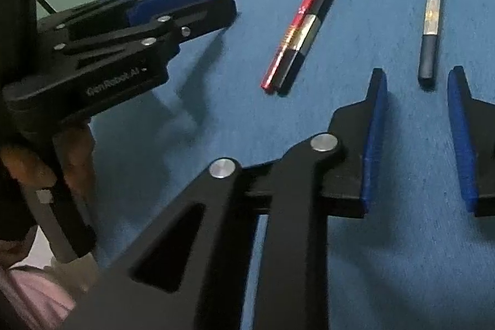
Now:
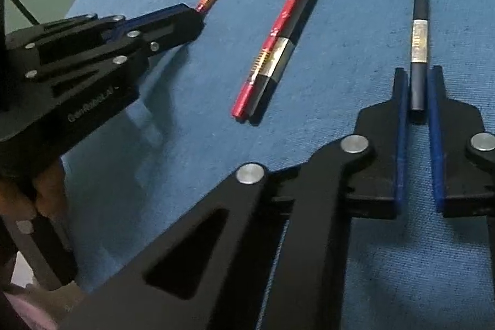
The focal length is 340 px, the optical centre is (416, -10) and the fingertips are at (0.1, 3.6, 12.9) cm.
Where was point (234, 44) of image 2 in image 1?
[262, 25]
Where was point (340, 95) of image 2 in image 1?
[363, 67]
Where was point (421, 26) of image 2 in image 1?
[434, 2]
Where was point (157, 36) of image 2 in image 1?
[188, 21]
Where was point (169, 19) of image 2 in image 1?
[201, 5]
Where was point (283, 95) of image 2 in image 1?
[310, 67]
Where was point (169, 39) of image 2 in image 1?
[200, 25]
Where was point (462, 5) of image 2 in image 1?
out of view
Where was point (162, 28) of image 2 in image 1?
[194, 14]
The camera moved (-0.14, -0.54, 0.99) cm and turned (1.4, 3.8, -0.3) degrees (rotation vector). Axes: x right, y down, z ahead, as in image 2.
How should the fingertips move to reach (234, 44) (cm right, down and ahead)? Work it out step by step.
Same point in image 1: (262, 25)
Lens distortion: too large to triangulate
Estimated depth ≈ 15.4 cm
Right of the camera ≈ -9.3 cm
Down from the camera ≈ 2.8 cm
Offset = (right, down, depth) - fingertips = (-9.3, 2.8, 15.4) - (0.1, 3.6, 12.9) = (-9.4, -0.8, 2.5) cm
Between the fingers? no
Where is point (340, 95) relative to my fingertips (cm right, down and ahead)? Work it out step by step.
Same point in image 1: (363, 67)
Lens distortion: too large to triangulate
Estimated depth ≈ 12.8 cm
Right of the camera ≈ -3.0 cm
Down from the camera ≈ 4.2 cm
Offset = (right, down, depth) - fingertips = (-3.0, 4.2, 12.8) - (0.1, 3.6, 12.9) = (-3.1, 0.6, -0.1) cm
Between the fingers? maybe
